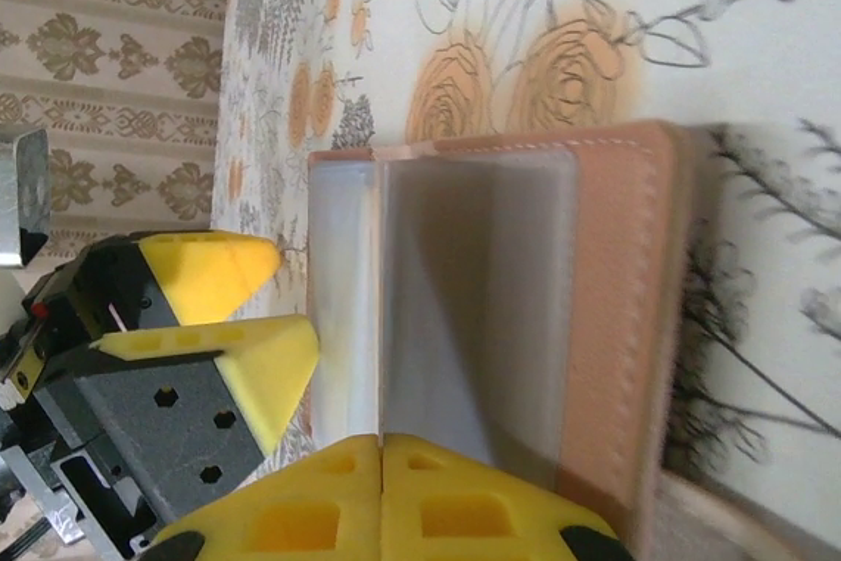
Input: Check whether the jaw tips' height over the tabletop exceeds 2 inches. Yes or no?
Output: no
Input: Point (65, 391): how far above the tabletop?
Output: 3.2 inches
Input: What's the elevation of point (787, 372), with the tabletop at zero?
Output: 0.0 inches
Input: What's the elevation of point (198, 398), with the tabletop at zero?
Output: 1.9 inches
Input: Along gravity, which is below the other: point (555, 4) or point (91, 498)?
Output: point (555, 4)
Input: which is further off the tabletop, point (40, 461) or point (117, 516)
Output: point (40, 461)
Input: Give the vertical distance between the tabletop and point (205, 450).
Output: 1.7 inches
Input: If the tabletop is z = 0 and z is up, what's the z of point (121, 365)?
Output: 2.6 inches
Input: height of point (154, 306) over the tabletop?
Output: 2.3 inches
